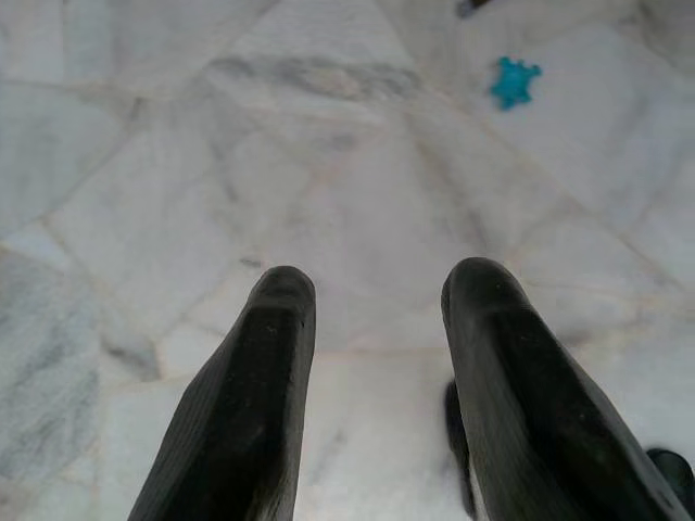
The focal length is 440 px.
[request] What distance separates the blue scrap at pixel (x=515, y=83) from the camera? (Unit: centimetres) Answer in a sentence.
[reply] Along the camera's viewing axis, the blue scrap at pixel (x=515, y=83) is 76.1cm out.
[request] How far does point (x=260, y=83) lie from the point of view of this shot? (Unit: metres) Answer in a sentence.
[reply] Point (x=260, y=83) sits 0.813m from the camera.
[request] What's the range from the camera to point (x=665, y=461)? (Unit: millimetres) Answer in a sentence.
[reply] Point (x=665, y=461) has a depth from the camera of 596mm.
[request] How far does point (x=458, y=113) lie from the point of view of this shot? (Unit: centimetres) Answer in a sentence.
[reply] In this image, the depth of point (x=458, y=113) is roughly 75.5cm.
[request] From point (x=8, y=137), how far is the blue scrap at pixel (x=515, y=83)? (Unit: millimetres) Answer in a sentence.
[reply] Going straight from point (x=8, y=137) to the blue scrap at pixel (x=515, y=83) covers 951mm.
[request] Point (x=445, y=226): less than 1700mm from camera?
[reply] Yes.
